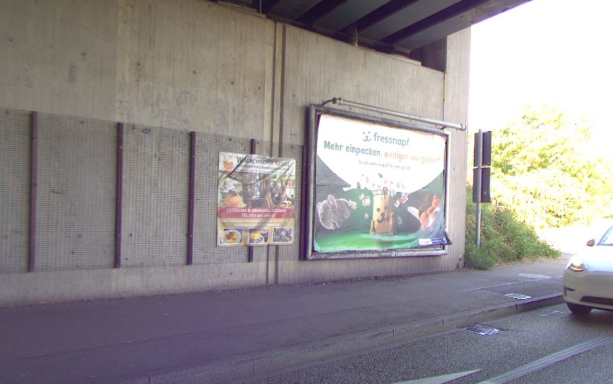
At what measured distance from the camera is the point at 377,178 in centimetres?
1040

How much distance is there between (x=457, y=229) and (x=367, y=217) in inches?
115

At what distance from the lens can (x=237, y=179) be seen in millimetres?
8760

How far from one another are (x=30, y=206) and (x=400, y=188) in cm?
664

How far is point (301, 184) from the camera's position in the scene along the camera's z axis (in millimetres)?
9477

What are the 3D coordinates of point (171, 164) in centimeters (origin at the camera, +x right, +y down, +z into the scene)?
(-204, -41, 818)

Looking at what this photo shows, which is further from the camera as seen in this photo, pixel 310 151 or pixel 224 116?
pixel 310 151

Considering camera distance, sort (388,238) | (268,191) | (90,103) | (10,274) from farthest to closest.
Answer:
(388,238) → (268,191) → (90,103) → (10,274)

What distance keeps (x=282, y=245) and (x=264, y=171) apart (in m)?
1.29

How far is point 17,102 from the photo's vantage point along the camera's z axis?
7063 mm

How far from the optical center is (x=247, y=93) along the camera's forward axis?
8.91 metres

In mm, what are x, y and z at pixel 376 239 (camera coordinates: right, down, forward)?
(1432, 930, 10343)

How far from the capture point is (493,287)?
923 centimetres

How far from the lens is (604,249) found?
25.9 ft

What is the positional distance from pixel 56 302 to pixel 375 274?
5.69m

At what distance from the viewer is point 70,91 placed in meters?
7.41

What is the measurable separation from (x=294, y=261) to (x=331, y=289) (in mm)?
987

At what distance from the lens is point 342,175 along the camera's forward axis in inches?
391

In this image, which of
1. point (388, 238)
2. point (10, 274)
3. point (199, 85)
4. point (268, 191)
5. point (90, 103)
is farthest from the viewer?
point (388, 238)

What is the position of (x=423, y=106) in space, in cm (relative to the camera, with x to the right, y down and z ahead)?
(261, -181, 1134)

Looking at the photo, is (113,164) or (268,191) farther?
(268,191)

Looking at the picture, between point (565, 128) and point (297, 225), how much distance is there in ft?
184

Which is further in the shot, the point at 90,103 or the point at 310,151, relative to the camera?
the point at 310,151
